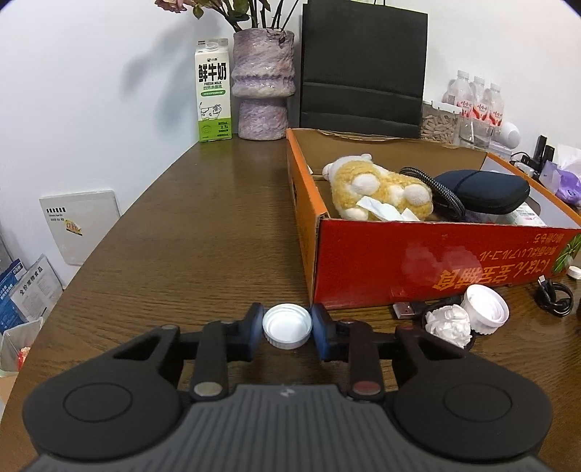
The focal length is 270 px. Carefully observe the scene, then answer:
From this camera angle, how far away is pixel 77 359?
0.130m

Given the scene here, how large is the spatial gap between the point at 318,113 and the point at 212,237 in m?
0.385

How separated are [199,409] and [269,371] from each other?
99 millimetres

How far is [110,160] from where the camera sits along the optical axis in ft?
2.185

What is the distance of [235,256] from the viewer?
227mm

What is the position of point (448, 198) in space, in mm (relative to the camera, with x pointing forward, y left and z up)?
(229, -156, 43)

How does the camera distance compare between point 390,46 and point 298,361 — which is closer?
point 298,361

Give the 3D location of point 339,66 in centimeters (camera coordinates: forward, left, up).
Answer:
(44.9, -10.1, 35.0)

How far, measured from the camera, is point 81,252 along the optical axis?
85.9 cm

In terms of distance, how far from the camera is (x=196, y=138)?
25.25 inches

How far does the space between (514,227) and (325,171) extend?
226 millimetres

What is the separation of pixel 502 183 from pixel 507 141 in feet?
1.834

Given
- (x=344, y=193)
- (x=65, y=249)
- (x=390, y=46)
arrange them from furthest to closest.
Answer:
1. (x=65, y=249)
2. (x=390, y=46)
3. (x=344, y=193)

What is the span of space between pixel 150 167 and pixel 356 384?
78.9 cm

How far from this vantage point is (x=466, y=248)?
0.487ft

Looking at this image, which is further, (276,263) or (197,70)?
(197,70)

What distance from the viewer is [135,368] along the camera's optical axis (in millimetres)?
61

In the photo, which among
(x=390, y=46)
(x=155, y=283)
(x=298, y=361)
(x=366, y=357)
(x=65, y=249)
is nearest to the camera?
(x=366, y=357)

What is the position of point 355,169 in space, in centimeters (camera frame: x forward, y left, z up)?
(23.9, -6.2, 6.8)

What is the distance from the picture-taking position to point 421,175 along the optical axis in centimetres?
24.1

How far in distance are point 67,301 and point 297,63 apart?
592 mm

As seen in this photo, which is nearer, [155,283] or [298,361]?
[298,361]

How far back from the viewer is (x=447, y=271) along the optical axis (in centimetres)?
16.1
